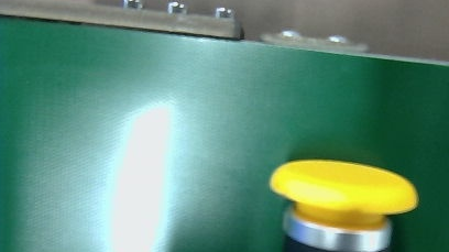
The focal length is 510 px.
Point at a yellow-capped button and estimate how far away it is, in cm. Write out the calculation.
Pixel: (338, 194)
Edges: (270, 185), (416, 204)
Size in the image = sqrt((416 - 270)**2 + (204 - 185)**2) = 147 px
Physical size ~ 4.2 cm
Depth = focal length * physical size / size in the image = 510 * 4.2 / 147 = 14.6 cm
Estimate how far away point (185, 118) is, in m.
0.158
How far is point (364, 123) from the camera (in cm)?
15.7
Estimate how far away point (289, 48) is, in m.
0.154
